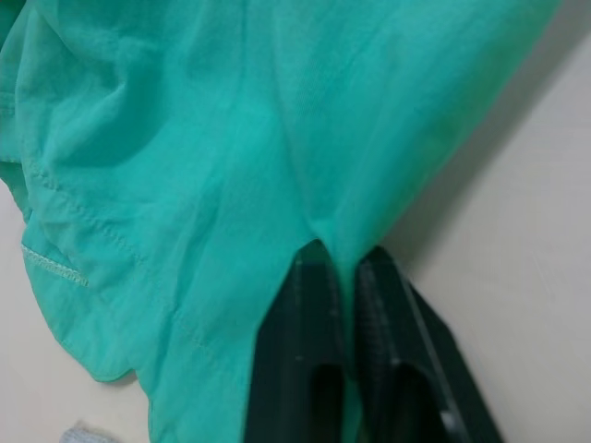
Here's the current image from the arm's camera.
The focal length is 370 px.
Input: In this picture, how far from the camera is the spot at pixel (527, 156)?
Output: 8.2 centimetres
Input: i need the depth for the spot at pixel (126, 182)
Output: 14.5 centimetres
Input: If you measured from the camera, would the spot at pixel (24, 37) or the spot at pixel (246, 201) be closer?
Output: the spot at pixel (246, 201)
Input: Now determine: the spot at pixel (503, 159) or the spot at pixel (241, 219), which is farther from the camera?
Output: the spot at pixel (241, 219)
Input: Work out how far the spot at pixel (527, 156) is from the spot at pixel (241, 219).
Output: 7.4 centimetres
